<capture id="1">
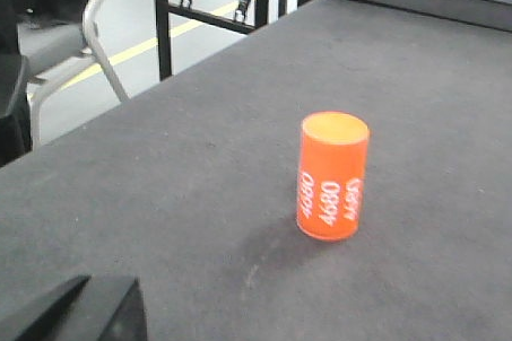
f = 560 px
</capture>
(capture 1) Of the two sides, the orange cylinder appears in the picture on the right.
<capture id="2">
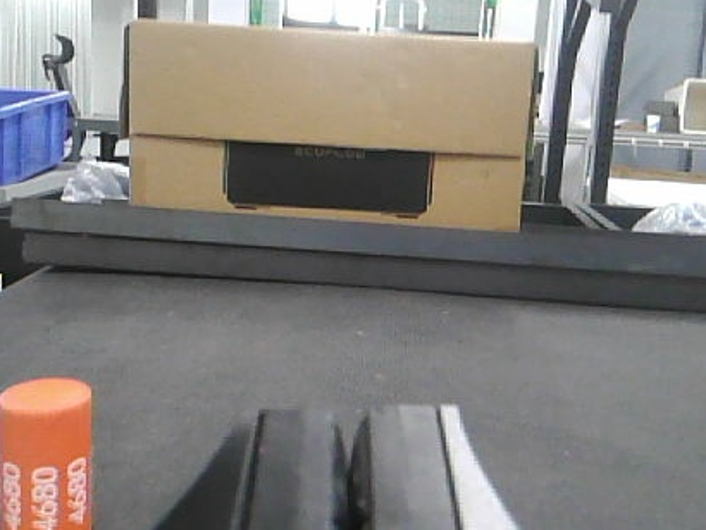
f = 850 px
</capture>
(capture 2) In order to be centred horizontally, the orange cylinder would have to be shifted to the right.
